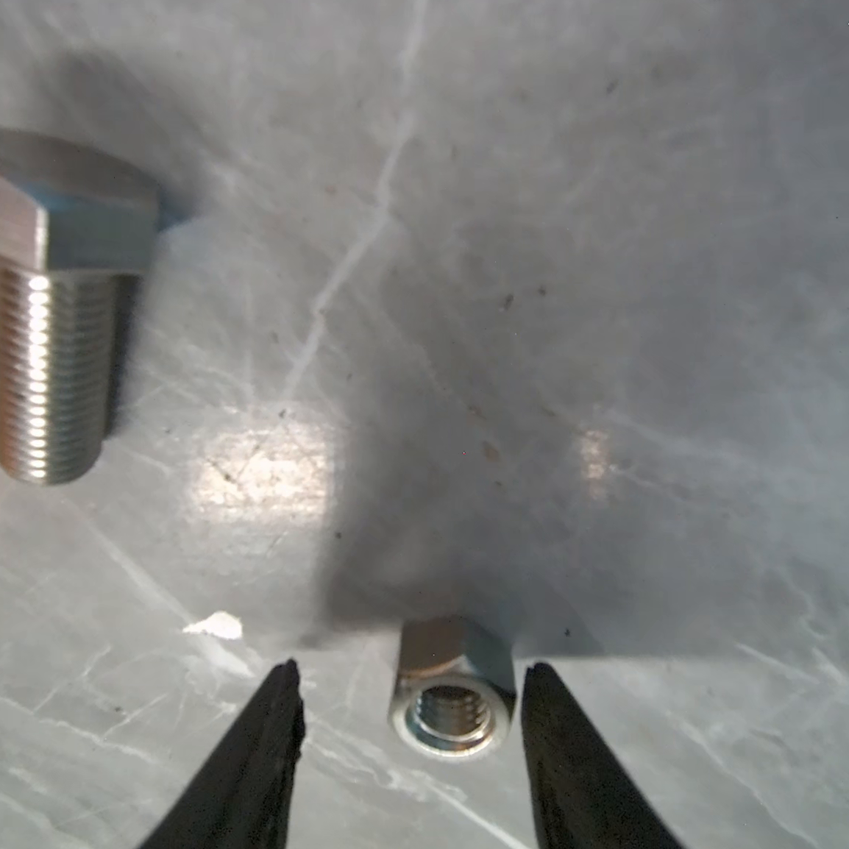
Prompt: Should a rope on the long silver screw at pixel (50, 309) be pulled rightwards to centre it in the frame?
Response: yes

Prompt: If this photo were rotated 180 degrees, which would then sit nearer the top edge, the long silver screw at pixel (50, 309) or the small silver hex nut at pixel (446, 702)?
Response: the small silver hex nut

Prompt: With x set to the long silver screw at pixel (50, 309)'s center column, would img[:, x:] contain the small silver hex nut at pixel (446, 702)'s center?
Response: yes

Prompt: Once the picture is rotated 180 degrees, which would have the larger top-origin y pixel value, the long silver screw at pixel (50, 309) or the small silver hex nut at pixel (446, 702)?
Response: the long silver screw

